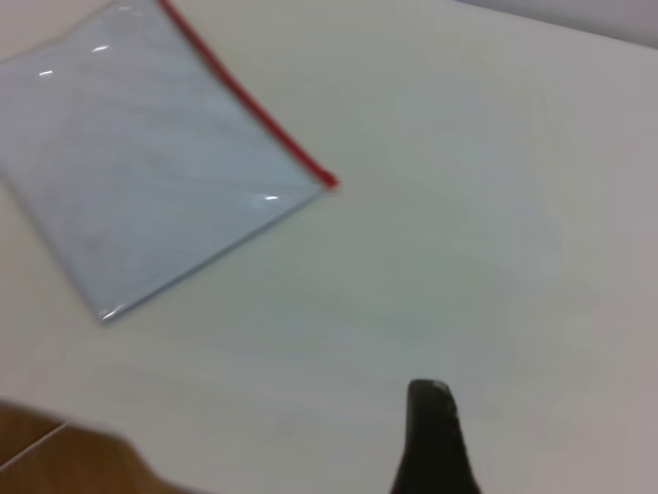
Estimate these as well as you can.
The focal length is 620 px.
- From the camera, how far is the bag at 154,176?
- 0.581 m.
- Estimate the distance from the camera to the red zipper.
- 0.637 m.
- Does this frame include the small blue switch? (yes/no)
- No.
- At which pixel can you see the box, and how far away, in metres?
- Not in the image.
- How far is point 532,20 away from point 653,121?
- 0.185 m.
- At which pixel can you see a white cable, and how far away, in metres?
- White cable not visible.
